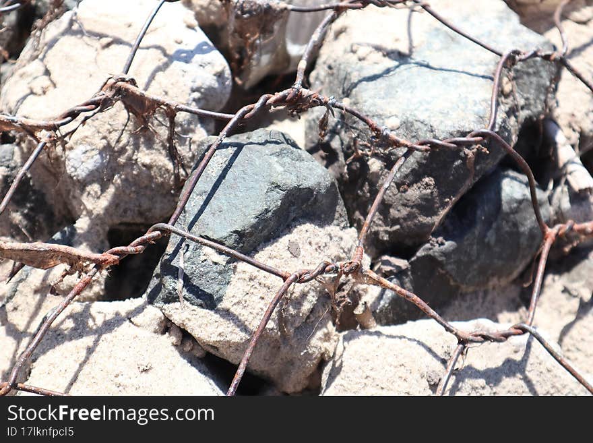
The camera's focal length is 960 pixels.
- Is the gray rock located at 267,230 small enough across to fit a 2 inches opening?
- no
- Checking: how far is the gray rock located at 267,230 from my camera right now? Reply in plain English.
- The gray rock located at 267,230 has a depth from the camera of 45.5 centimeters.
